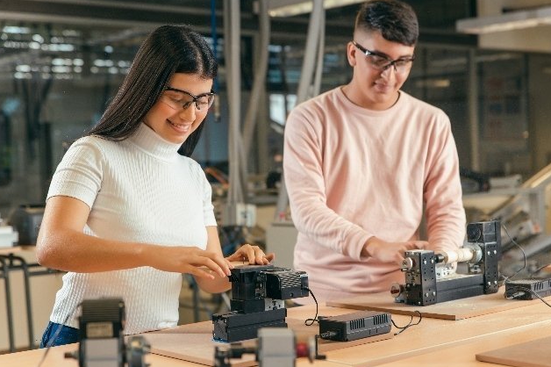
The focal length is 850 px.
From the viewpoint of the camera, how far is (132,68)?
2.11m

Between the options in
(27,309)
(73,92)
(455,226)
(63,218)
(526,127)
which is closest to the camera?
(63,218)

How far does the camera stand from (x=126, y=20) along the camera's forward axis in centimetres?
645

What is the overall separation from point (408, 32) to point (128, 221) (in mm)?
1161

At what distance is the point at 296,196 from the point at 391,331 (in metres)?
0.72

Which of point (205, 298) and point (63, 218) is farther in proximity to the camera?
point (205, 298)

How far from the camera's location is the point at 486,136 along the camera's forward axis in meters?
8.36

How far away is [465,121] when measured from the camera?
8.24 m

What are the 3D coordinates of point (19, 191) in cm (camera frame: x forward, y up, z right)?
(620, -6, -185)

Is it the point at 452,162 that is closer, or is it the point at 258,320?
the point at 258,320

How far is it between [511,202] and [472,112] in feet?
8.99

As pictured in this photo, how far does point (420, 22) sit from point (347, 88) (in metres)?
5.22

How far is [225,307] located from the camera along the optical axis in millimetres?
6125

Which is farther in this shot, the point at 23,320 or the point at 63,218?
the point at 23,320

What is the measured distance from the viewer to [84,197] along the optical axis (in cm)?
197

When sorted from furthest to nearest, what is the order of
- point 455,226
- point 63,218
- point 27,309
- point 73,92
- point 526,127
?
point 526,127, point 73,92, point 27,309, point 455,226, point 63,218

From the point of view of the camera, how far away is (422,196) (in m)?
2.84

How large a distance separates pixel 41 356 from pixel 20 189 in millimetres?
4539

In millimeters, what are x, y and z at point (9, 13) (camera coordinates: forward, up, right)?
(5941, 1176, -1844)

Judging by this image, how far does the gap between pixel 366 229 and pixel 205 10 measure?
4388 millimetres

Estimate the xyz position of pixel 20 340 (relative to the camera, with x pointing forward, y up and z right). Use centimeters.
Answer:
(560, -103, -167)

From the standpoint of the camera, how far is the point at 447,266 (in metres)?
2.56

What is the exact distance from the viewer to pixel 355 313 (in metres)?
2.07
